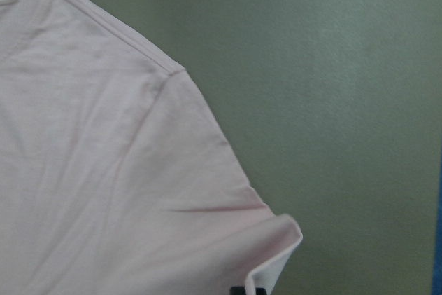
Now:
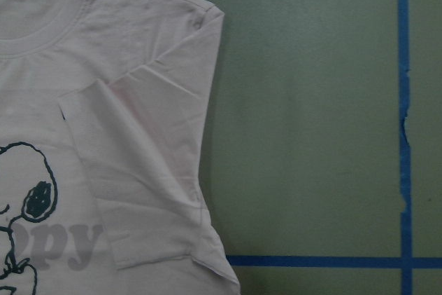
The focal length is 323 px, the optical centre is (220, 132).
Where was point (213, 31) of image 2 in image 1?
[174, 104]
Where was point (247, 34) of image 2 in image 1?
[219, 116]
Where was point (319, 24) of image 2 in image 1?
[320, 121]
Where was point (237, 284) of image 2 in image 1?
out of view
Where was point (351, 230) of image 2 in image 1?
out of view
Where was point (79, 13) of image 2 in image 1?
[13, 48]
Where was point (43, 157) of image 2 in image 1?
out of view
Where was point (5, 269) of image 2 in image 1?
out of view
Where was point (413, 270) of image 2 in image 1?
out of view
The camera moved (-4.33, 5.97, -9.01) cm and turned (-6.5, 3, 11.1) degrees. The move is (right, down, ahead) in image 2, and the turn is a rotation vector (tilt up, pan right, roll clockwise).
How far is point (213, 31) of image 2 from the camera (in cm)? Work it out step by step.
In image 1: (174, 104)
Lens distortion: small
Corrected for the turn = (174, 104) rotated by (6.5, -3, -11.1) degrees = (148, 78)
Disparity in x = 148 − 213 = -65 px
Pixels from centre = 148 − 220 = -72 px
Depth = (focal length × move right − pixels from centre × move ahead) ÷ disparity = (323 × (-4.33) − (-72) × (-9.01)) ÷ (-65) = (-1398.59 − 648.72) ÷ (-65) = -2047.31 ÷ (-65) = 31.5 cm
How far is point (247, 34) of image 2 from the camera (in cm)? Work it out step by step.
In image 1: (219, 116)
Lens distortion: small
Corrected for the turn = (219, 116) rotated by (6.5, -3, -11.1) degrees = (195, 81)
Disparity in x = 195 − 247 = -52 px
Pixels from centre = 195 − 220 = -25 px
Depth = (focal length × move right − pixels from centre × move ahead) ÷ disparity = (323 × (-4.33) − (-25) × (-9.01)) ÷ (-52) = (-1398.59 − 225.25) ÷ (-52) = -1623.84 ÷ (-52) = 31.2 cm
